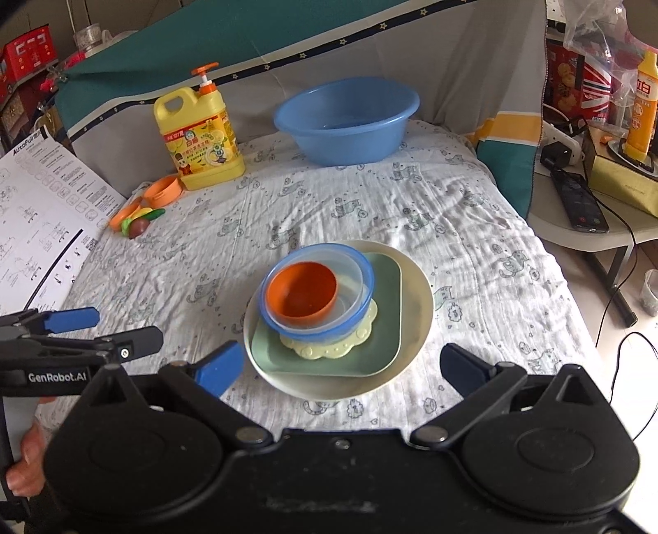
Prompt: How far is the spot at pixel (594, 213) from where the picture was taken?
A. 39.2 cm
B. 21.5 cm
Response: A

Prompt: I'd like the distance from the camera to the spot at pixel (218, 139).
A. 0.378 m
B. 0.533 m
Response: B

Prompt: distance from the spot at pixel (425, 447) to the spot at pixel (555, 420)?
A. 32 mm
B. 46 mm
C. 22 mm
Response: A

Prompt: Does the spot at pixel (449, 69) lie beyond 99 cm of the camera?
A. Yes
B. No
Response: B

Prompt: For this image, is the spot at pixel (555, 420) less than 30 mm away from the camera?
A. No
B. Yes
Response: A

